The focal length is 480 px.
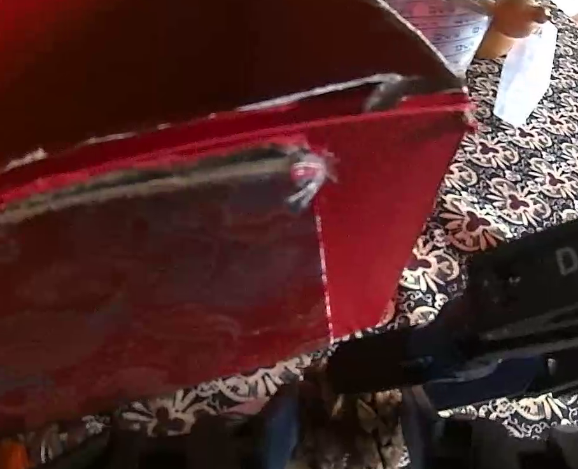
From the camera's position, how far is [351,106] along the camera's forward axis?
105mm

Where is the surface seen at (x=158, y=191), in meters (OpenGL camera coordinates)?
(-0.028, 0.009, -0.099)

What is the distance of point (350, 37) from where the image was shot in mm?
170

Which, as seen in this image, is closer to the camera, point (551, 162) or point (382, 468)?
point (382, 468)

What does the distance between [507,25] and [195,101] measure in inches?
9.66

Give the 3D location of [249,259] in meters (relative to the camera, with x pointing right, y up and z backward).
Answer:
(-0.011, -0.007, -0.128)

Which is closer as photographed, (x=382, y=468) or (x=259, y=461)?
(x=259, y=461)

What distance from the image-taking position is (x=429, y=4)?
0.989ft

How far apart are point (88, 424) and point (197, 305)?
88mm

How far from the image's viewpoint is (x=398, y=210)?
13.6 centimetres

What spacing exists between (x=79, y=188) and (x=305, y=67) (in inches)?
6.17

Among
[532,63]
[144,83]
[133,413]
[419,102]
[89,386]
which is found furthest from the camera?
[532,63]

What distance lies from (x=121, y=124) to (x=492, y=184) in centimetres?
24.1

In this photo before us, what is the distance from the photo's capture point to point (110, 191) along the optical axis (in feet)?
0.308

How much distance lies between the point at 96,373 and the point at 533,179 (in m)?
0.277

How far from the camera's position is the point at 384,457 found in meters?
0.167

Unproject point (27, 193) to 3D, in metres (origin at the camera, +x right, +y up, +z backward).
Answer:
(-0.055, 0.010, -0.088)

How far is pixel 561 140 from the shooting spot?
317 mm

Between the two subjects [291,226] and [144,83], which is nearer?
[291,226]

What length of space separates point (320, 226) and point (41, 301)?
0.078 meters

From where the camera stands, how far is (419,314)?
21.5 centimetres

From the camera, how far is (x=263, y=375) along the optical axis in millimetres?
192

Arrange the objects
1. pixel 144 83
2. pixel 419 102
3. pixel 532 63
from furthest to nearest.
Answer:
1. pixel 532 63
2. pixel 144 83
3. pixel 419 102
